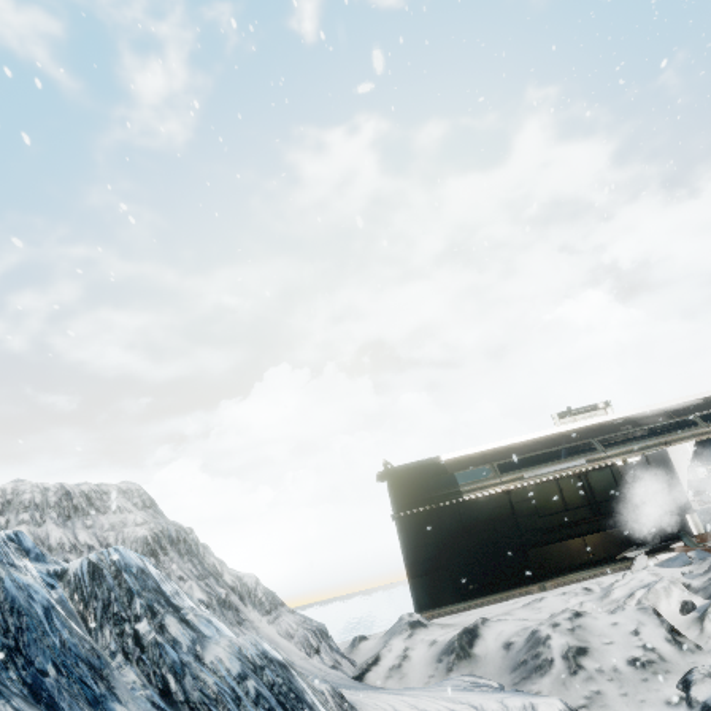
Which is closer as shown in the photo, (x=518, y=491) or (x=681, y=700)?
(x=681, y=700)

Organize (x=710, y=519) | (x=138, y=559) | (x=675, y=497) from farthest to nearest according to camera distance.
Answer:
(x=710, y=519), (x=675, y=497), (x=138, y=559)

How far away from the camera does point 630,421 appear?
1874 centimetres

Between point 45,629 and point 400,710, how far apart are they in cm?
512

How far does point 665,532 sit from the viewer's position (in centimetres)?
1532

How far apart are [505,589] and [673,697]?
7.38 m

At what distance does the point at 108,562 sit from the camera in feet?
22.4

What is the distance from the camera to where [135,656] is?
19.3ft

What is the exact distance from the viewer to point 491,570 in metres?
15.3

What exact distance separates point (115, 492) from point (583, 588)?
11.5 metres

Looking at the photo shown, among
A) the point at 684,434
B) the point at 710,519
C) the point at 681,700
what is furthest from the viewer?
the point at 710,519

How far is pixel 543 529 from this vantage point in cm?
1553

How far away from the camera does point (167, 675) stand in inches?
223

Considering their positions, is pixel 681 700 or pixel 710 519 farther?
pixel 710 519

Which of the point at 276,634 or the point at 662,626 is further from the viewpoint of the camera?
the point at 276,634

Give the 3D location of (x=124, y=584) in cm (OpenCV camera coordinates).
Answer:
(-283, 283, 661)

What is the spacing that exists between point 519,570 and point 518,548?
604mm

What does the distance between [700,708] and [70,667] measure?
812 cm

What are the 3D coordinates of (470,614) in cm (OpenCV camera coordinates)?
(310, 685, 1370)

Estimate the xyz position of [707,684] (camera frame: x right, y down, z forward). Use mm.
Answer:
(5294, 4935, 7650)

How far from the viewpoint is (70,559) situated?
378 inches

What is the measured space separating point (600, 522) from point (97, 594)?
553 inches

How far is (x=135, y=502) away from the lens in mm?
11467
